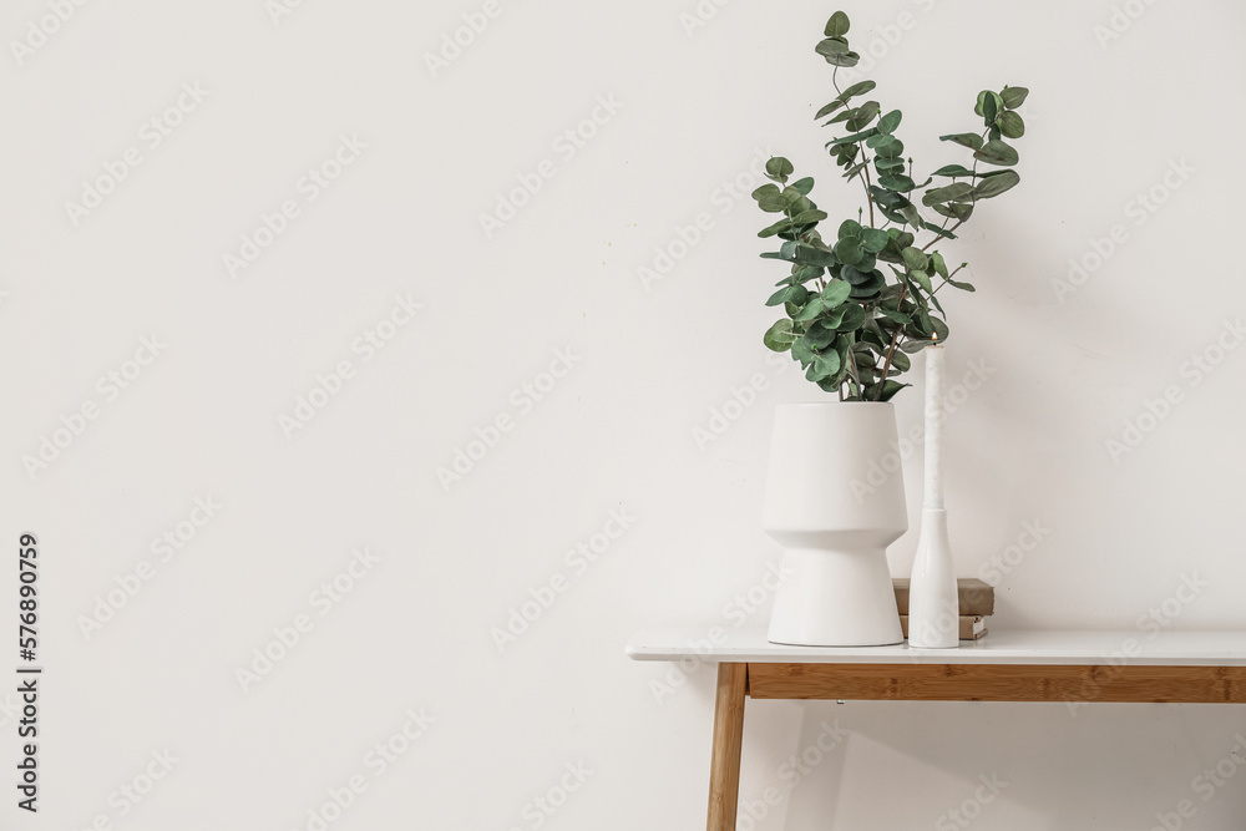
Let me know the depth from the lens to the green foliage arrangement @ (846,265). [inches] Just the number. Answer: 72.7
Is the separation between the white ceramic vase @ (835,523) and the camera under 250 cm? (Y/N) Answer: Y
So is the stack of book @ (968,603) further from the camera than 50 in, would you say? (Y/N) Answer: Y
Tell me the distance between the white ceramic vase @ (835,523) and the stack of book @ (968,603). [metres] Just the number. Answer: 0.204
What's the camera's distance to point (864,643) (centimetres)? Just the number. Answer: 179.0
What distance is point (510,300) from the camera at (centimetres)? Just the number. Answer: 207.1
